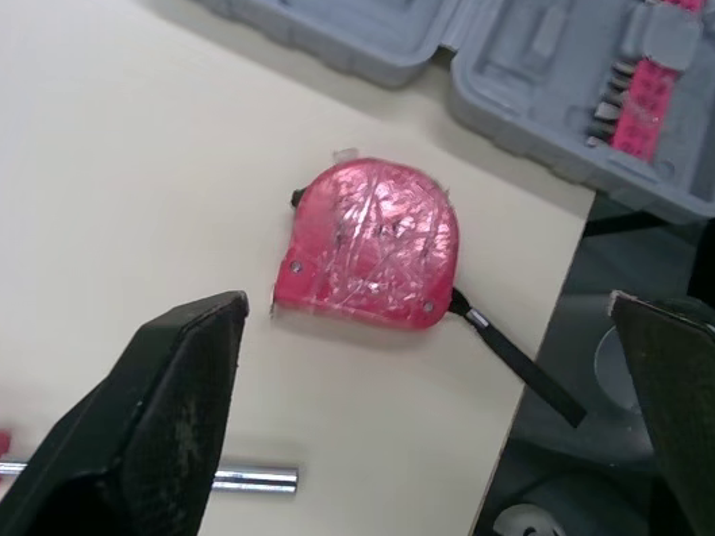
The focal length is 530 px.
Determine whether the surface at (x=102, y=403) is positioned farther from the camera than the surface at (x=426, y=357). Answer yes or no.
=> no
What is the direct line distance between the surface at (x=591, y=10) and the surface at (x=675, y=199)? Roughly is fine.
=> Around 9 cm, point to point.
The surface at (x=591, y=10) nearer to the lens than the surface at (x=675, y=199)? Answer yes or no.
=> no
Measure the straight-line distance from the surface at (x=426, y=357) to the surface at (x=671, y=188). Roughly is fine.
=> Roughly 11 cm.
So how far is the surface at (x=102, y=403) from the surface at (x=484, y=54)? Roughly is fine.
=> About 19 cm, straight-line.
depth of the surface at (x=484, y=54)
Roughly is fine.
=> It's roughly 20 cm from the lens.
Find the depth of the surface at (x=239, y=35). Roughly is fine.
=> 21 cm or so.
